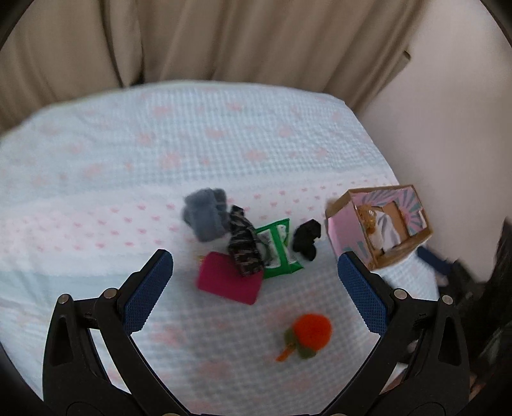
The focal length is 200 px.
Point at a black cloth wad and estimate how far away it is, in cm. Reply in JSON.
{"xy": [306, 238], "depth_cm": 39.0}
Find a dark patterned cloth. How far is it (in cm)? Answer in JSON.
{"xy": [245, 250], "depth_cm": 29.6}
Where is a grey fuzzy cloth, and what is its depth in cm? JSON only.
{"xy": [205, 214], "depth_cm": 31.2}
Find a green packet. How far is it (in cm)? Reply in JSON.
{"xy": [278, 253], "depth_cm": 33.4}
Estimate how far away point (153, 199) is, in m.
0.358
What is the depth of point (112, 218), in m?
0.311
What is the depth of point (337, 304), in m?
0.349
